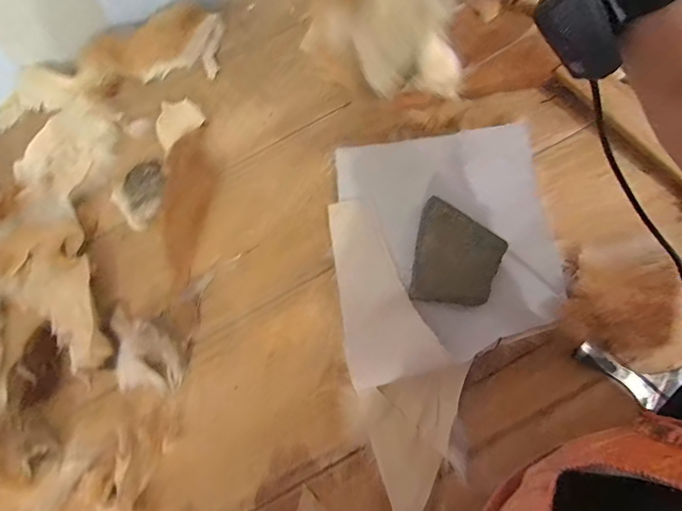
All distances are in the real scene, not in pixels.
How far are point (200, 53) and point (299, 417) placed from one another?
1.900 feet

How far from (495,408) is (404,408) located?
0.359 feet

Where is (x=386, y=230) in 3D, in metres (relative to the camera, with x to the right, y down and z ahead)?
(0.062, -0.034, 0.504)

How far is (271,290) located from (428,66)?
1.158ft

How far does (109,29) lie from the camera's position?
61.9 centimetres

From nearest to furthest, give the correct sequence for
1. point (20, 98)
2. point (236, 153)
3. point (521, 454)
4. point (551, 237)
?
point (521, 454), point (551, 237), point (236, 153), point (20, 98)

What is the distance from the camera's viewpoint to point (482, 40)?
58.3cm

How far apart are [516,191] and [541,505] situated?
1.206 feet

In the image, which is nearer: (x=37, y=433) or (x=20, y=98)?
(x=37, y=433)

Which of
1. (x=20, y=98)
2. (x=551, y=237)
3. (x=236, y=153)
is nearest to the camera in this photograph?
(x=551, y=237)

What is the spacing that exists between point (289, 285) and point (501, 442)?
32.1 centimetres

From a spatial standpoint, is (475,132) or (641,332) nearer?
(641,332)

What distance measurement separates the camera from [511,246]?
48.0 centimetres

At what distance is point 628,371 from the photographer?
1.423ft

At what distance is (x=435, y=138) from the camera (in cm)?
52.0

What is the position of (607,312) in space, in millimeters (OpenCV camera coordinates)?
(308, 66, 430)

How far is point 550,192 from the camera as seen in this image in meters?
0.489

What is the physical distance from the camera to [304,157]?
0.565 meters

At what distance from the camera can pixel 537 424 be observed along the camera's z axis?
43.3cm

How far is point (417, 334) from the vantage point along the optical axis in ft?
1.413

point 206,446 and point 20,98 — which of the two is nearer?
point 206,446

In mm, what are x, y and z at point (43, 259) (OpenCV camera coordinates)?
(-411, 6, 514)

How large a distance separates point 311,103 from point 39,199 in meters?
0.430
